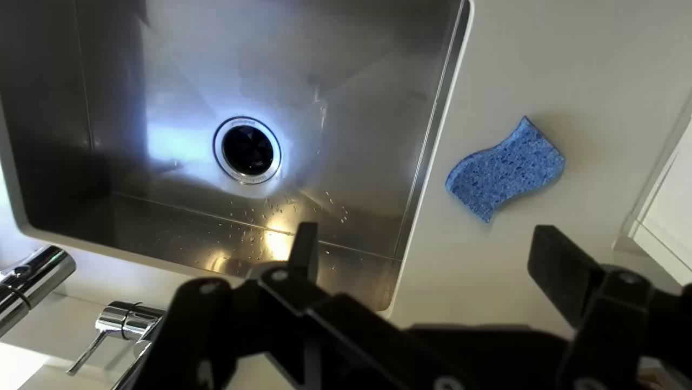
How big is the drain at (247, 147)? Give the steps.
True size ≈ 11.5 cm
Opposite edges: (247, 117), (247, 183)
Size in pixels = 183 - 117 = 66 px
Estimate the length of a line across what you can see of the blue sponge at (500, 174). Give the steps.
True size ≈ 10.6 cm
Opposite edges: (462, 201), (548, 141)
Size in pixels = sqrt((548 - 462)^2 + (201 - 141)^2) = 105 px
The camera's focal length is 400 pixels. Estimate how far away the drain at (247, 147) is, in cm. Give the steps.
Depth = focal length * true size / size in pixels = 400 * 11.5 / 66 = 69.7 cm
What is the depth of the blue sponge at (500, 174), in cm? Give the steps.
Depth = focal length * true size / size in pixels = 400 * 10.6 / 105 = 40.4 cm
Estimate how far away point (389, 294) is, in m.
0.62
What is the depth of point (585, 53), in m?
0.38
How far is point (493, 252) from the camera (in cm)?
48.0
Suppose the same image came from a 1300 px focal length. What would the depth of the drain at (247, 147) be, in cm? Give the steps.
Depth = focal length * true size / size in pixels = 1300 * 11.5 / 66 = 226.5 cm
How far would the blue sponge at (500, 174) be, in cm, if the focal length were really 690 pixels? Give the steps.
Depth = focal length * true size / size in pixels = 690 * 10.6 / 105 = 69.7 cm
